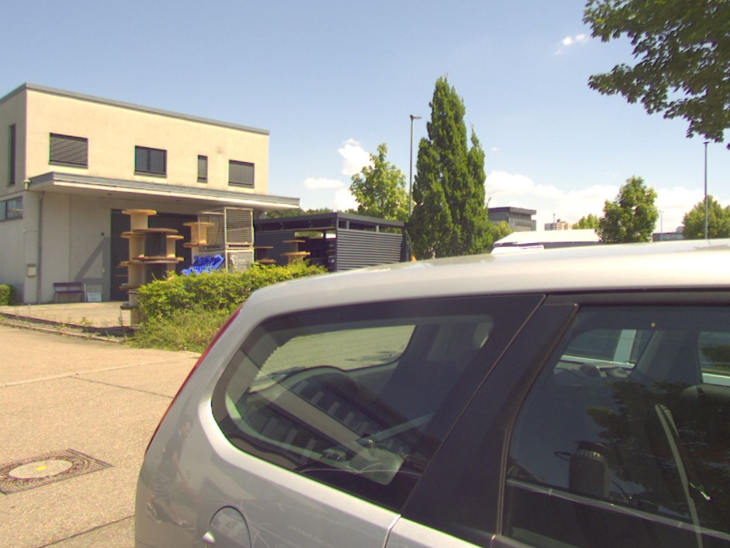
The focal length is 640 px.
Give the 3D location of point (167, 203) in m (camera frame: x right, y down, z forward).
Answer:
(-9.53, -3.29, 30.49)

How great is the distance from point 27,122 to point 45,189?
3545mm

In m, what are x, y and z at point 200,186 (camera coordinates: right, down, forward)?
(-8.41, -4.35, 32.34)

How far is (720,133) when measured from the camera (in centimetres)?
1057

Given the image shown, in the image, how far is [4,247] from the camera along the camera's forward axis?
2849cm

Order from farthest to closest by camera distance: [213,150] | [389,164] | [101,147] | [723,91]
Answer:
[389,164] > [213,150] > [101,147] > [723,91]

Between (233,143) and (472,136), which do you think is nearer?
(472,136)

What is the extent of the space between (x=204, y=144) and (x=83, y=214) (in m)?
7.17

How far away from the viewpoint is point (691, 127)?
10.0 metres

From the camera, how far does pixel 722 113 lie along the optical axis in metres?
9.10

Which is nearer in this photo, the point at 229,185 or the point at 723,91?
the point at 723,91

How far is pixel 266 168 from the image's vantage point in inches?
1385

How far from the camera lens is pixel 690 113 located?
10756 millimetres

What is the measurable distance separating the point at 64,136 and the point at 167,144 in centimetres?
482

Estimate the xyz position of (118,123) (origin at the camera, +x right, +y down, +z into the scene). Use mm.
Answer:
(-11440, -6805, 29301)

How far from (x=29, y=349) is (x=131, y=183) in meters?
15.4

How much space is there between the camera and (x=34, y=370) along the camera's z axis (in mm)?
9598

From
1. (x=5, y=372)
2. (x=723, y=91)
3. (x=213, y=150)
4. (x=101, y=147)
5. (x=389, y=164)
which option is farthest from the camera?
(x=389, y=164)

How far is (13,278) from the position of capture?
27515 millimetres

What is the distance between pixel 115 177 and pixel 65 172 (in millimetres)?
2240

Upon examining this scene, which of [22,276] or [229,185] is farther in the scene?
[229,185]

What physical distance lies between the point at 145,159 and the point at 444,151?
564 inches

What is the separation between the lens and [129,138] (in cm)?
2965
